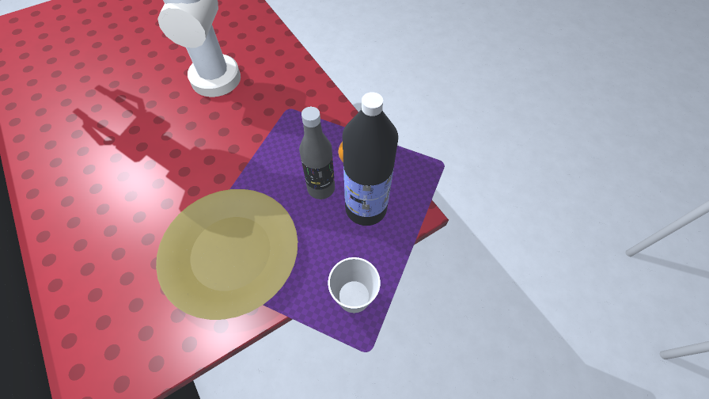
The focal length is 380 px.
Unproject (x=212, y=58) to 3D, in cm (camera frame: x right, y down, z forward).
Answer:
(-33.1, -32.8, 89.3)

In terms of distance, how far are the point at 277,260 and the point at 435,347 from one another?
85.8 cm

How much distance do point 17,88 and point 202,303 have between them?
796 millimetres

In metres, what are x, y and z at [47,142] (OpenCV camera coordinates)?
(-0.710, -0.131, 0.884)

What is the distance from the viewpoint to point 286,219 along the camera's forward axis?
2.511ft

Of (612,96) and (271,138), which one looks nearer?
(271,138)

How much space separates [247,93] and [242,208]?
0.337 metres

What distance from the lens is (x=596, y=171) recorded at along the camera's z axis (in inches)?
67.82

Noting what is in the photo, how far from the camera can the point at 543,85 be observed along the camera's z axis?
1.988 meters

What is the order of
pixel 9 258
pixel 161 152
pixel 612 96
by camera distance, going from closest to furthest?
pixel 9 258
pixel 161 152
pixel 612 96

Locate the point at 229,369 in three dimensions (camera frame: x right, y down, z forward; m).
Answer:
(-0.429, 0.584, 1.316)

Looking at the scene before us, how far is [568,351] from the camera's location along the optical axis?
134.6cm

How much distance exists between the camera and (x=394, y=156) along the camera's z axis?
2.016ft

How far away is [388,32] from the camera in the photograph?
7.185ft

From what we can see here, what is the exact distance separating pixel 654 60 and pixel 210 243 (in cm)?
247.4

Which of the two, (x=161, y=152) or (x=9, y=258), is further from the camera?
(x=161, y=152)

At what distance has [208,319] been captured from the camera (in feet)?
2.188

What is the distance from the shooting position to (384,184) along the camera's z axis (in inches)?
26.06

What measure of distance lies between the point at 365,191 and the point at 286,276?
0.217 meters

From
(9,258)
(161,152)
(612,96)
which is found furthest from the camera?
(612,96)

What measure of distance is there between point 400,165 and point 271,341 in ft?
2.851

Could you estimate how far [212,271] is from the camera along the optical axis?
72.9 cm
